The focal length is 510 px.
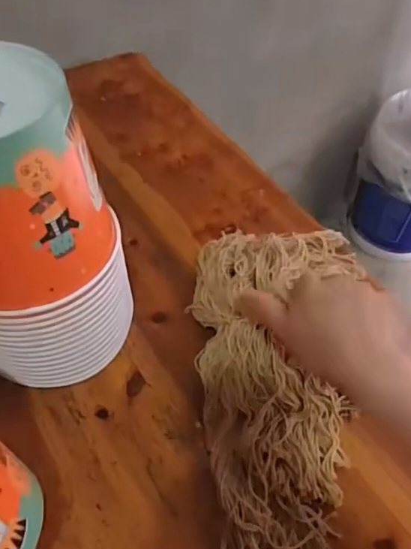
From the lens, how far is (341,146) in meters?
1.492

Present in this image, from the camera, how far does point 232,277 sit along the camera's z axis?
1.689ft

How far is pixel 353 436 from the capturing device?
1.474 feet

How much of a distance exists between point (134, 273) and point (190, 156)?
0.222m

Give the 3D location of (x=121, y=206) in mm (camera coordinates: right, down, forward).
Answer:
(-105, -78, 666)

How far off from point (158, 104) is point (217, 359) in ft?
1.512

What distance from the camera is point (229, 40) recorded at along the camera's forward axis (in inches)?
44.87

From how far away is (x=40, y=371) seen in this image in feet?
1.523

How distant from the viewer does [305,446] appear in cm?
42.6

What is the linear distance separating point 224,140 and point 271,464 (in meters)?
0.492

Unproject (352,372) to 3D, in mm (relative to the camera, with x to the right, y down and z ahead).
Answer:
(108, 74, 363)

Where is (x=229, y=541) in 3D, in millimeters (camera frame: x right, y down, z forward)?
(19, 215, 375)

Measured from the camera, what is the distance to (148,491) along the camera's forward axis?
0.422m

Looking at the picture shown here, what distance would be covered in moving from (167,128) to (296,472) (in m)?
0.531

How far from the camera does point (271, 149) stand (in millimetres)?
1380

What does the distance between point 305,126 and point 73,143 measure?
1075mm

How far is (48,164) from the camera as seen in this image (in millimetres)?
358
